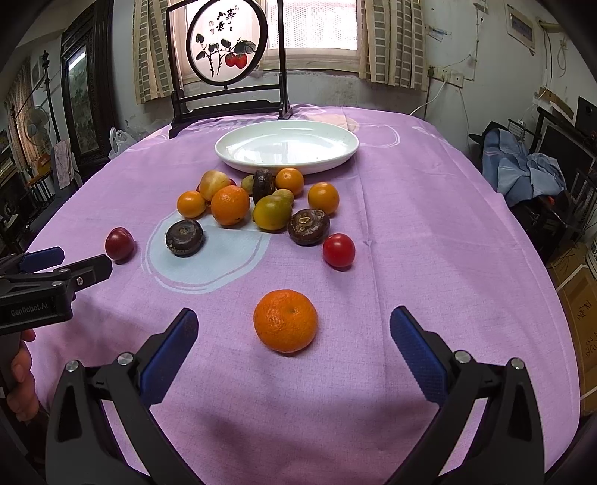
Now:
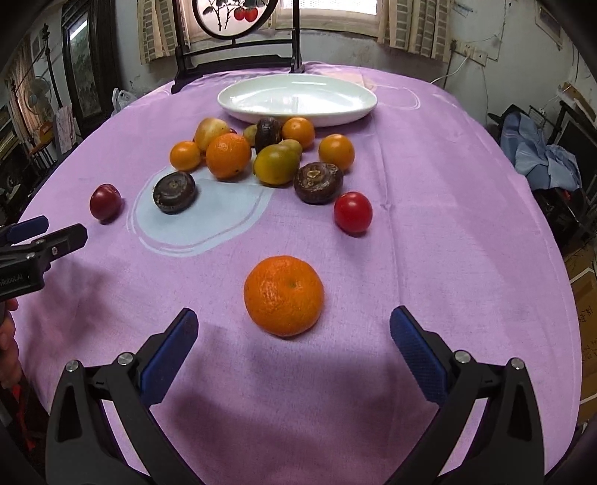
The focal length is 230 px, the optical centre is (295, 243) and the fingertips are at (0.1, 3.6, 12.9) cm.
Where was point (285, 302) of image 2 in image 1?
[286, 324]
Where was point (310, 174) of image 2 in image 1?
[301, 220]
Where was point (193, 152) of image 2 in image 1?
[198, 202]
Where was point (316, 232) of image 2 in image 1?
[309, 270]
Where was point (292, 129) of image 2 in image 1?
[284, 179]
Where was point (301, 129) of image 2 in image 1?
[292, 178]
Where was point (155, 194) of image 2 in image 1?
[168, 239]
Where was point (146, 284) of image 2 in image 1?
[165, 317]
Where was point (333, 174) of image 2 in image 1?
[321, 219]
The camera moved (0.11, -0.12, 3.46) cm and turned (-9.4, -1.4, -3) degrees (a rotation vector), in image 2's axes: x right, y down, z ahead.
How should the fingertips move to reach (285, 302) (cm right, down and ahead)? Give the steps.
Match in image 1: (286, 324)
Lens distortion: too large to triangulate
Depth ≈ 11.0 cm
Right of the camera = (x - centre x) * depth / focal length = (285 - 295) * 11.0 / 230 = -0.5 cm
Down from the camera = (y - centre y) * depth / focal length = (302 - 243) * 11.0 / 230 = 2.8 cm
From the fingertips = (right, down, depth) - fingertips = (-0.5, 2.8, 11.0) - (0.1, 3.6, 12.9) = (-0.6, -0.8, -1.9) cm
If I closed now, would that point be between the fingertips? maybe
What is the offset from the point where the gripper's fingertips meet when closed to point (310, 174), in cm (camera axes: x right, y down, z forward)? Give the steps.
Match in image 1: (301, 220)
Lens distortion: small
Without the rotation = (301, 220) rotated by (9.4, 1.4, 3) degrees = (309, 181)
Shift in y = 181 - 174 = 7 px, too small to triangulate
Depth ≈ 18.5 cm
Right of the camera ≈ 1.2 cm
Down from the camera ≈ -5.8 cm
From the fingertips = (right, down, depth) - fingertips = (1.2, -5.8, 18.5) - (0.1, 3.6, 12.9) = (1.1, -9.4, 5.6) cm
If I closed now, would that point be between the fingertips? no
